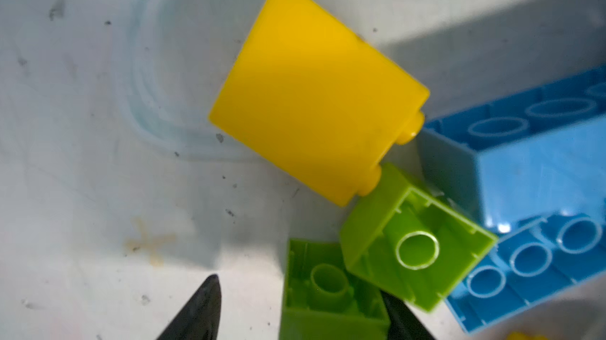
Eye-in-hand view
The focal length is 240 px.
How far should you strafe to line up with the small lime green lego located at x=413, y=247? right: 38 millimeters
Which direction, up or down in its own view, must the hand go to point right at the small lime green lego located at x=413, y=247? up
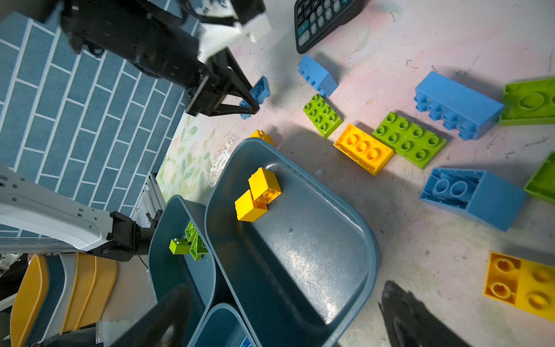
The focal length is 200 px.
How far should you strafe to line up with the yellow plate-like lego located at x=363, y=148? right: 101 millimeters
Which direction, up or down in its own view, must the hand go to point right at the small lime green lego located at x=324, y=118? up
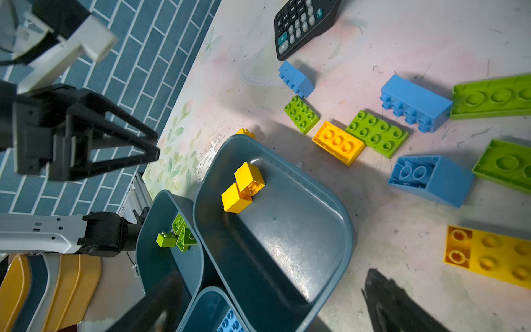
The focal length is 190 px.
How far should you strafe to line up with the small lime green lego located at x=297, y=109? right: 50 millimeters
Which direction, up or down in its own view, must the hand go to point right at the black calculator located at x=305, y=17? up
